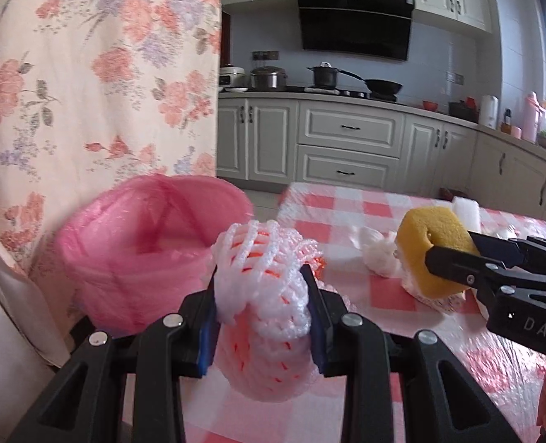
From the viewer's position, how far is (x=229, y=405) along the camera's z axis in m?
0.165

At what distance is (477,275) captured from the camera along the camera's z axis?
0.102m

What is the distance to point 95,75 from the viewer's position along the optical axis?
300 millimetres

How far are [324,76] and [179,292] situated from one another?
6.350ft

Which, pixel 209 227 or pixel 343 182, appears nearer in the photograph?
pixel 209 227

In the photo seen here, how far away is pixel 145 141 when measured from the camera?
44.5 cm

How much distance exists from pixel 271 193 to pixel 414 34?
1938 millimetres

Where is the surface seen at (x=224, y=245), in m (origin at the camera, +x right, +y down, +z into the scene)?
(-0.021, 0.010, 0.111)

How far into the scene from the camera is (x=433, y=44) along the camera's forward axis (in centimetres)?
149.1

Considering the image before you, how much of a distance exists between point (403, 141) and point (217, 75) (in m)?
1.390

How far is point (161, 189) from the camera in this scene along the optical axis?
369 millimetres

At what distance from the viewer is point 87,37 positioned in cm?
24.9

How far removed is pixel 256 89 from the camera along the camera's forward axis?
176.4 cm

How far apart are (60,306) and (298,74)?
2.282 m

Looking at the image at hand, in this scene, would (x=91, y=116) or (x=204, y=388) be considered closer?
(x=204, y=388)

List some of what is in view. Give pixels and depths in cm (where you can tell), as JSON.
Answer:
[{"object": "pink bag", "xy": [148, 248]}, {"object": "floral curtain", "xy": [90, 75], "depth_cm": 28.9}]

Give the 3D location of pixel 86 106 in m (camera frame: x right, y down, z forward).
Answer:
(-0.306, -0.187, 0.305)

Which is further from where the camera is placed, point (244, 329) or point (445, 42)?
point (445, 42)
